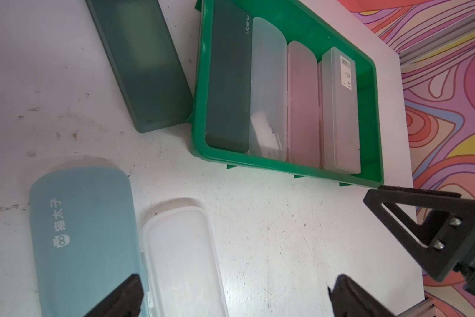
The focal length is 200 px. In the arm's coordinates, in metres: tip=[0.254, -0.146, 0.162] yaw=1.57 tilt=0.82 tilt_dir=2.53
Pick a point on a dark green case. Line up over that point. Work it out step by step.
Dark green case: at (130, 24)
Where the gripper would land: (167, 243)
Error right in the image ≈ -0.055 m
Error up in the image ≈ 0.215 m
Image right, in the arm's axes = (cos(yaw), sin(yaw)) = (cos(1.57), sin(1.57)) = (0.001, 1.000)
Image up, in the arm's axes = (-sin(yaw), cos(yaw)) = (-1.000, 0.001)
Move = error right · image right + error up · image up = -0.055 · (0.001, 1.000) + 0.215 · (-1.000, 0.001) = (-0.215, -0.055) m
New position = tip + move = (0.254, -0.146) + (-0.215, -0.055) = (0.039, -0.201) m
Distance to move = √((-0.215)² + (-0.055)²) = 0.222 m
Lined up before the move (within 0.02 m)? 0.222 ≥ 0.02, so no
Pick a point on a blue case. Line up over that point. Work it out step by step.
Blue case: at (87, 256)
Where the gripper would land: (167, 243)
Error right in the image ≈ -0.070 m
Error up in the image ≈ -0.003 m
Image right, in the arm's axes = (cos(yaw), sin(yaw)) = (cos(1.57), sin(1.57)) = (0.001, 1.000)
Image up, in the arm's axes = (-sin(yaw), cos(yaw)) = (-1.000, 0.001)
Move = error right · image right + error up · image up = -0.070 · (0.001, 1.000) + (-0.003) · (-1.000, 0.001) = (0.003, -0.070) m
New position = tip + move = (0.254, -0.146) + (0.003, -0.070) = (0.257, -0.216) m
Distance to move = √(0.003² + (-0.070)²) = 0.070 m
Lined up before the move (within 0.02 m)? 0.070 ≥ 0.02, so no
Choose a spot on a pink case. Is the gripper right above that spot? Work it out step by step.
Pink case: at (303, 135)
Where the gripper would land: (167, 243)
Error right in the image ≈ 0.204 m
Error up in the image ≈ 0.147 m
Image right, in the arm's axes = (cos(yaw), sin(yaw)) = (cos(1.57), sin(1.57)) = (0.001, 1.000)
Image up, in the arm's axes = (-sin(yaw), cos(yaw)) = (-1.000, 0.001)
Move = error right · image right + error up · image up = 0.204 · (0.001, 1.000) + 0.147 · (-1.000, 0.001) = (-0.147, 0.204) m
New position = tip + move = (0.254, -0.146) + (-0.147, 0.204) = (0.107, 0.058) m
Distance to move = √((-0.147)² + 0.204²) = 0.251 m
Lined up (within 0.02 m)? 0.251 ≥ 0.02, so no
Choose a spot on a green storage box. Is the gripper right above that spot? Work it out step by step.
Green storage box: at (303, 27)
Where the gripper would land: (167, 243)
Error right in the image ≈ 0.188 m
Error up in the image ≈ 0.310 m
Image right, in the arm's axes = (cos(yaw), sin(yaw)) = (cos(1.57), sin(1.57)) = (0.001, 1.000)
Image up, in the arm's axes = (-sin(yaw), cos(yaw)) = (-1.000, 0.001)
Move = error right · image right + error up · image up = 0.188 · (0.001, 1.000) + 0.310 · (-1.000, 0.001) = (-0.310, 0.188) m
New position = tip + move = (0.254, -0.146) + (-0.310, 0.188) = (-0.056, 0.042) m
Distance to move = √((-0.310)² + 0.188²) = 0.363 m
Lined up (within 0.02 m)? 0.363 ≥ 0.02, so no
